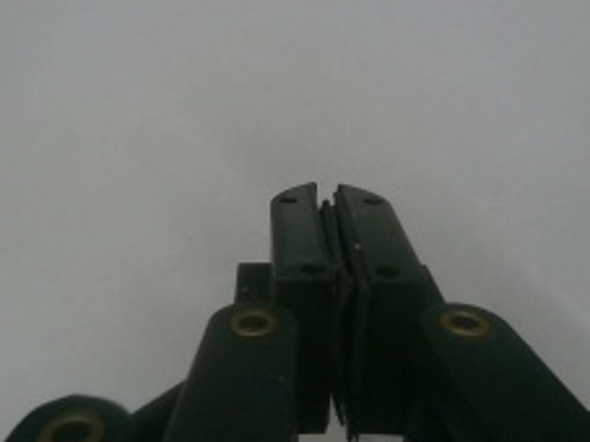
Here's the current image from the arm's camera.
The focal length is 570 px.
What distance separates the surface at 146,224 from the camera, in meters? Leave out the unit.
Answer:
0.174
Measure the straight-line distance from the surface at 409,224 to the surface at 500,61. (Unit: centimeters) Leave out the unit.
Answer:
8.1
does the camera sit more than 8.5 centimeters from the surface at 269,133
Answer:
Yes.
